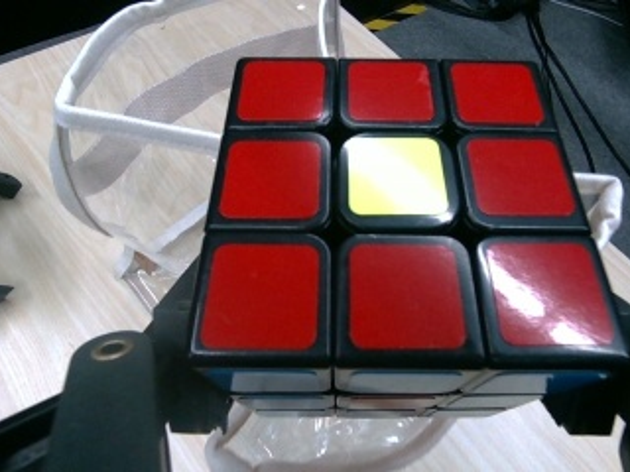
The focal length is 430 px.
### In this picture, how far from the camera is point (550, 327)? Measure in m. Leave out the unit.
0.060

### What's the z-distance of point (79, 103) from the camera? Measure in m. Leave out the unit.
0.177

### Please tell me the depth of point (461, 30) as seen from the camera. Measure in m. Leave out the unit.
1.499

### How much distance separates the camera from point (97, 113)? Measure in m. Leave out the unit.
0.165

### How far does point (213, 46) lie from the point of view of this shot? Measure in m. Leave out the unit.
0.256

### please estimate depth for point (493, 313)
Measure in m. Leave out the unit.
0.061

### Measure point (461, 30) to point (371, 213), straight line. Measure in m. Leave out the unit.
1.687

### Compute the norm of the vector from point (550, 327) to point (213, 46). Measure in m. Leave out the unit.
0.251

